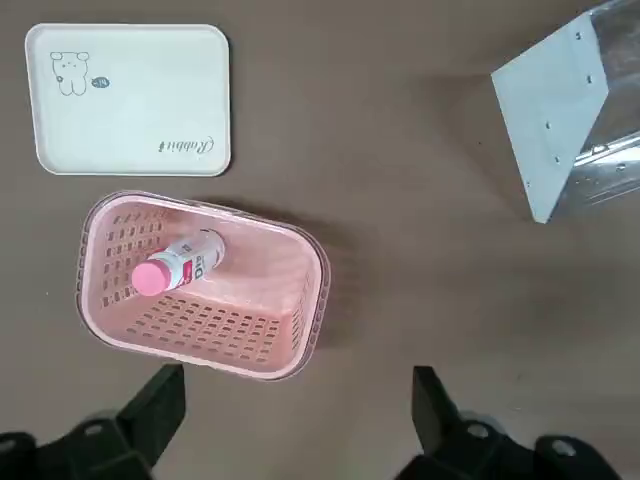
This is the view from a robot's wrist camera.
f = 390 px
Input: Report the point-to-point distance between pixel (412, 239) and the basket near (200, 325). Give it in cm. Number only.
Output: 35.0
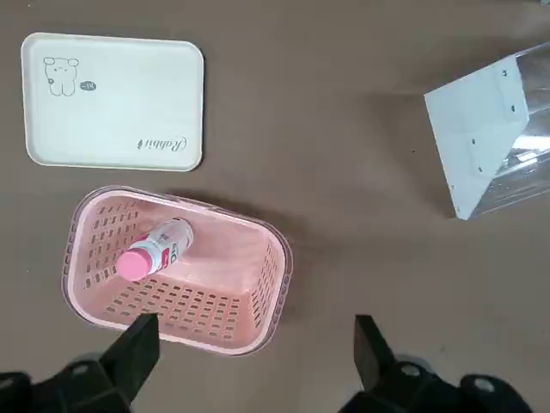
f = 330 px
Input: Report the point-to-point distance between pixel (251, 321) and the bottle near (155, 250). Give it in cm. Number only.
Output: 18.8
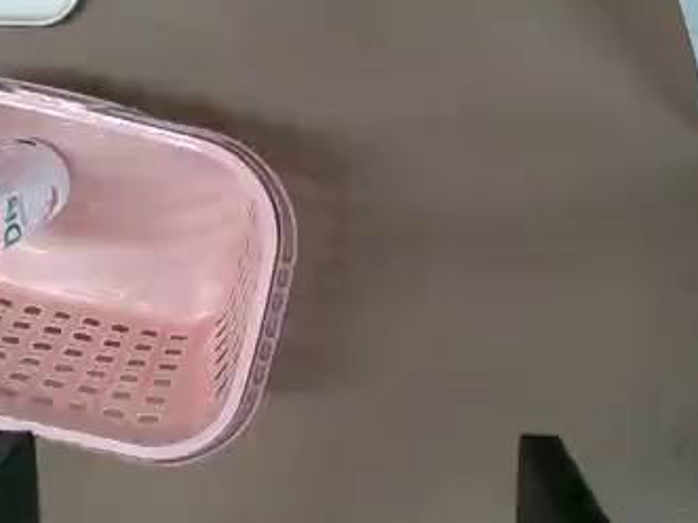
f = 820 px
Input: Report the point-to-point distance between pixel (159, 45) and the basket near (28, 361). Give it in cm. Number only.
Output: 24.0
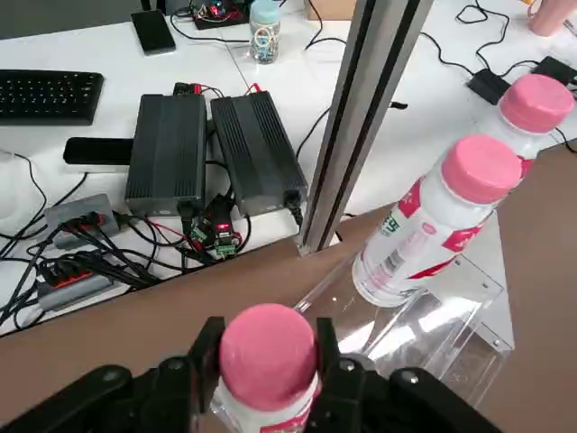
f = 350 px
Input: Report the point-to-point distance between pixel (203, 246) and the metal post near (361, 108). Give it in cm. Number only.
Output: 36.7
